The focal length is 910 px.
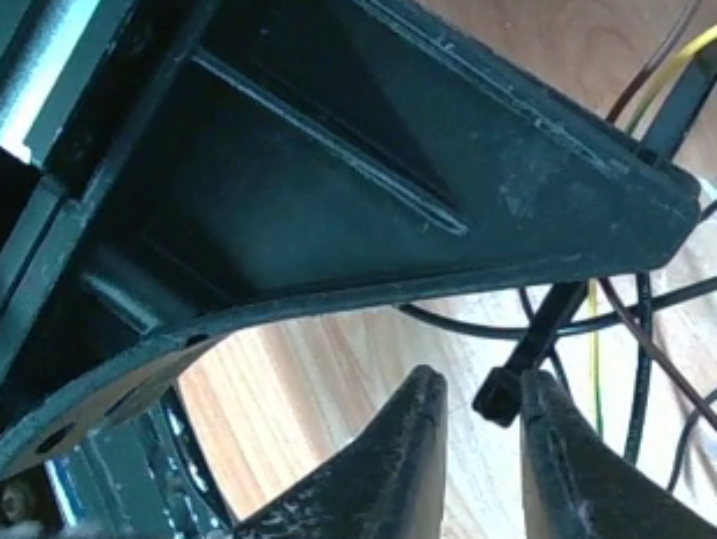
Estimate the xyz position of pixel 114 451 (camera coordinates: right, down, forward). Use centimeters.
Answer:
(-8.3, 6.3, 32.6)

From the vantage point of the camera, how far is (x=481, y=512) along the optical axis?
0.796 ft

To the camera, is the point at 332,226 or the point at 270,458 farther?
the point at 270,458

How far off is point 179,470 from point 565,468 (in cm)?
23.1

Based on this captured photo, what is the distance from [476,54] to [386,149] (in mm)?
20

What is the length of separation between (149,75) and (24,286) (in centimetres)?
3.9

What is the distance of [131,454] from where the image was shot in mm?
322

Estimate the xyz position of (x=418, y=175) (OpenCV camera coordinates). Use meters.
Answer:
(0.010, -0.015, 0.141)

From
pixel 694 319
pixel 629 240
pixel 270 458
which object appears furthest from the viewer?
pixel 270 458

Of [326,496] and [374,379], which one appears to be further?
[374,379]

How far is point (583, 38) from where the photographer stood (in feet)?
0.678

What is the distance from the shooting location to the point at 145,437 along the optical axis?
317 millimetres

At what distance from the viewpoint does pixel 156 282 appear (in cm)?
14.9

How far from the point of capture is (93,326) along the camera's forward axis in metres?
0.155

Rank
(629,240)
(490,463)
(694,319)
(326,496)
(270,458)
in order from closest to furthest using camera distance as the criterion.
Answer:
(326,496), (629,240), (694,319), (490,463), (270,458)

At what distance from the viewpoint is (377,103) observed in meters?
0.139

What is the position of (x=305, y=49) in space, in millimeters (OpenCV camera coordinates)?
(-8, -33, 138)

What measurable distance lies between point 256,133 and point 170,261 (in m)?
0.026

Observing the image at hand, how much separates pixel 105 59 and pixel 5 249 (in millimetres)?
36

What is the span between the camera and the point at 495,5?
0.218 metres

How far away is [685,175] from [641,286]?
0.072 m

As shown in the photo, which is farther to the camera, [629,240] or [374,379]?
[374,379]

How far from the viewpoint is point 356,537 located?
8.0 cm
